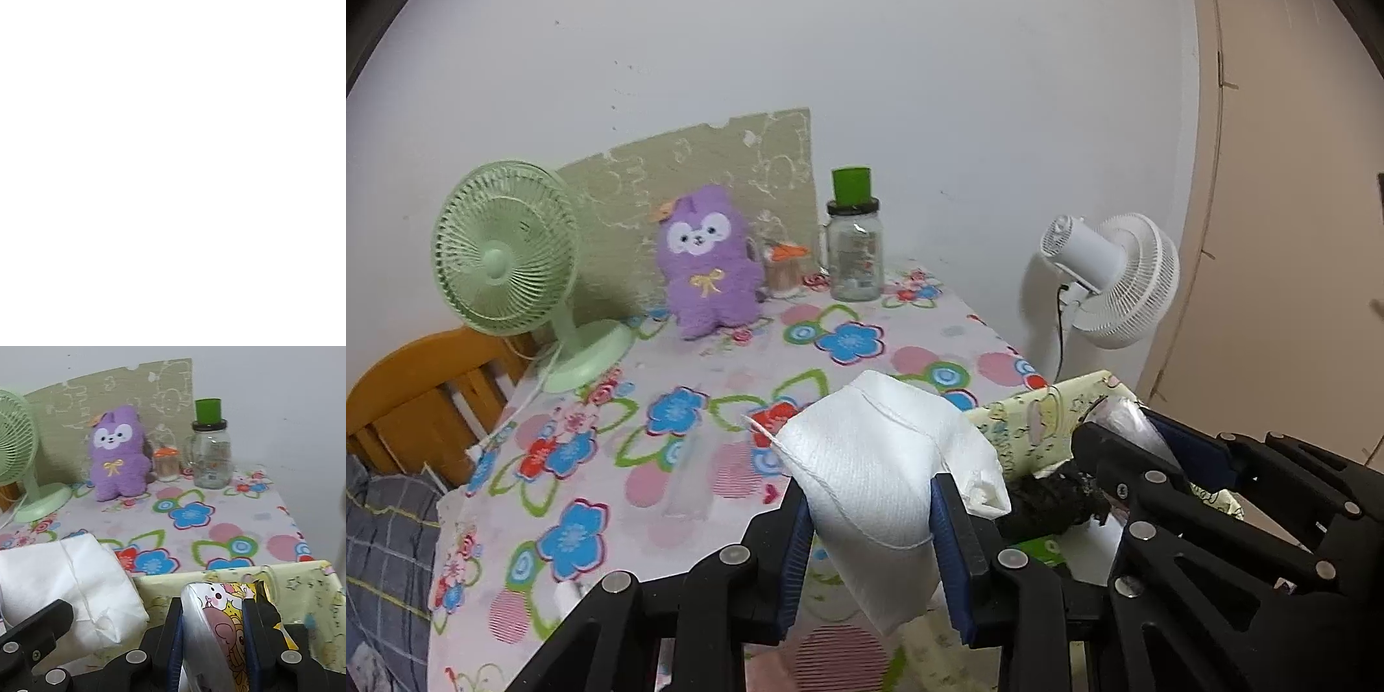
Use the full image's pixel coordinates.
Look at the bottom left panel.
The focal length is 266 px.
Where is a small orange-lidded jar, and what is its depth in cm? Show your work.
Position in the image: (167, 464)
Edges: (153, 464), (180, 463)
Size in pixels = √((180 − 153)² + (464 − 463)²) = 27 px
True size ≈ 6.0 cm
Distance = focal length × true size ÷ size in pixels = 266 × 6.0 ÷ 27 = 59.1 cm
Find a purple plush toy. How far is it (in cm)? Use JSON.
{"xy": [118, 454], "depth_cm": 52.0}
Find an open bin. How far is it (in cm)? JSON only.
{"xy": [327, 611], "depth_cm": 20.4}
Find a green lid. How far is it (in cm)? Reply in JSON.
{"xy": [208, 411], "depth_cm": 47.1}
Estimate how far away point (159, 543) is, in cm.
41.8
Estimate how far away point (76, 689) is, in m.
0.064
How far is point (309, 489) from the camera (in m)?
0.737
